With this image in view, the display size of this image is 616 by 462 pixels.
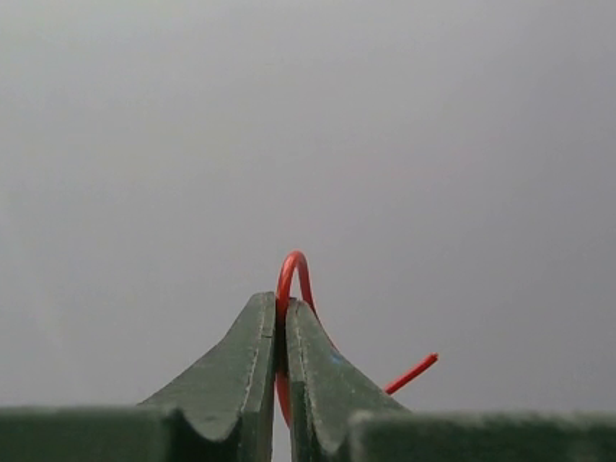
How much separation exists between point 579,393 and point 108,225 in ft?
1.616

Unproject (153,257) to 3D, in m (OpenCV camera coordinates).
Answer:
(-0.143, 0.025, 0.519)

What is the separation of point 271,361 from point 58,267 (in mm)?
462

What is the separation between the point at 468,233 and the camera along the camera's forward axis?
57.6 centimetres

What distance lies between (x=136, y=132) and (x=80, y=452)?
1.767ft

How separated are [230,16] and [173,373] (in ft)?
1.163

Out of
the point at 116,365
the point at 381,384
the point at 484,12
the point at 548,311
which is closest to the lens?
the point at 116,365

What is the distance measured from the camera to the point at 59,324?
19.51 inches

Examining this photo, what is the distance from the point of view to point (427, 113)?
590mm

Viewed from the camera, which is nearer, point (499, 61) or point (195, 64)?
point (195, 64)

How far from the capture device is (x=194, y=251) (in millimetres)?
527

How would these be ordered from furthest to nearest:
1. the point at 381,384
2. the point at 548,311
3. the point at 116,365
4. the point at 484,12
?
the point at 484,12 → the point at 548,311 → the point at 381,384 → the point at 116,365

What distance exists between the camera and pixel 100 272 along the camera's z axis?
0.509m

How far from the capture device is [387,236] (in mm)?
561

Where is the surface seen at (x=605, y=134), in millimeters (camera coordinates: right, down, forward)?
(321, -104, 621)

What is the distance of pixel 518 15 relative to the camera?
628 millimetres

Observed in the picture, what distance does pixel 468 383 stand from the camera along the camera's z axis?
55.5 cm

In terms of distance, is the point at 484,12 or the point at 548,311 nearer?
the point at 548,311

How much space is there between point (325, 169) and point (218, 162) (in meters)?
0.105

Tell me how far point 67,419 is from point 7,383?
0.527 meters

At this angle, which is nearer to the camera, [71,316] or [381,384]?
[71,316]

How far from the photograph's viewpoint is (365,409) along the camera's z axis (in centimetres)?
7.8

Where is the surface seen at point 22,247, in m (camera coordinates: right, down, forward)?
(-0.259, 0.015, 0.502)
